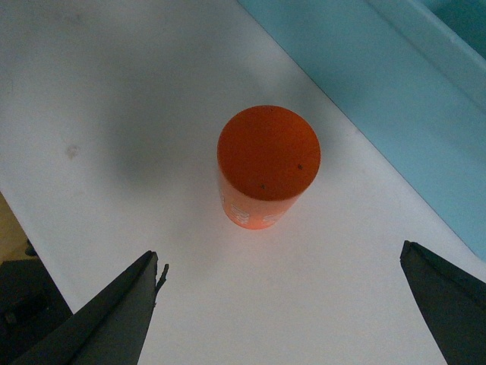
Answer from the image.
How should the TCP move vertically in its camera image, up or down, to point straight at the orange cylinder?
up
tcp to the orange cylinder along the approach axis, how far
48 mm
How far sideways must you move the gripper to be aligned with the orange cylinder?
right: 3 mm
